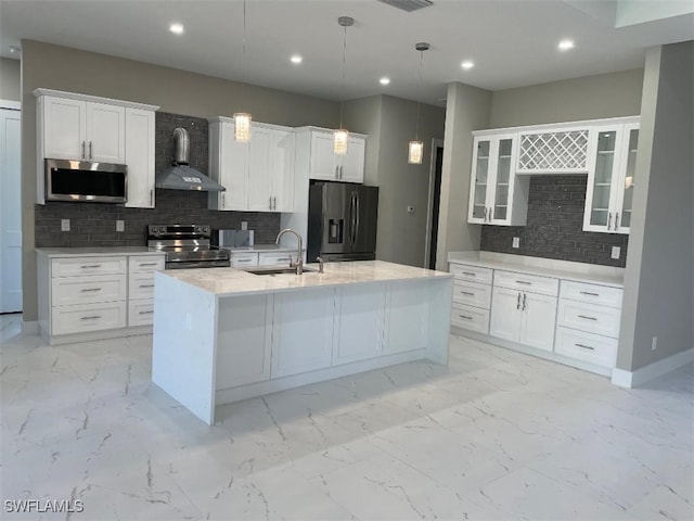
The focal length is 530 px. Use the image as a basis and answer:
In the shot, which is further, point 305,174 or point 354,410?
point 305,174

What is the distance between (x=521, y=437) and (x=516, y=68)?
3678 mm

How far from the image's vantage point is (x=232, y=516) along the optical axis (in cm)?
245

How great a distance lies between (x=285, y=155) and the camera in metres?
6.62

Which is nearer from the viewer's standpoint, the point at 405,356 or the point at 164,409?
the point at 164,409

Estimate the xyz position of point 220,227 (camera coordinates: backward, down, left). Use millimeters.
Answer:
(-6484, -406, 1550)

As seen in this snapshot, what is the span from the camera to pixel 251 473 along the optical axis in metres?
2.83

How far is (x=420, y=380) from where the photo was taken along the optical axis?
14.7ft

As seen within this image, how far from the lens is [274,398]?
12.8 feet

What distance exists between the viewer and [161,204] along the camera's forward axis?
596cm

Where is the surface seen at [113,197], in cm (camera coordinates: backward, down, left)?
(-529, -64, 234)

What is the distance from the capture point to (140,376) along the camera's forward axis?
424 centimetres

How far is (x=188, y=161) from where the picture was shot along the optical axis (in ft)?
19.3

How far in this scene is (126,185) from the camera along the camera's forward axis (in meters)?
5.36

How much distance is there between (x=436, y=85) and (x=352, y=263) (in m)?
2.58

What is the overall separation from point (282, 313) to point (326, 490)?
1.49m

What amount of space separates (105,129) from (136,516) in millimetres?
4008

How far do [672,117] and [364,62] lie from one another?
287 centimetres

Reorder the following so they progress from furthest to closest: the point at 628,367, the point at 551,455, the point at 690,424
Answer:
the point at 628,367 > the point at 690,424 > the point at 551,455

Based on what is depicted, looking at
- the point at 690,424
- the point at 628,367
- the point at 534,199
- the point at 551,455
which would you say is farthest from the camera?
the point at 534,199

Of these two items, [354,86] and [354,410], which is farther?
[354,86]

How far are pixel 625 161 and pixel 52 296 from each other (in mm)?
5421

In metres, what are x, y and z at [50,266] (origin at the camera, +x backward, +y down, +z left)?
(-4.80, 0.05, 2.69)
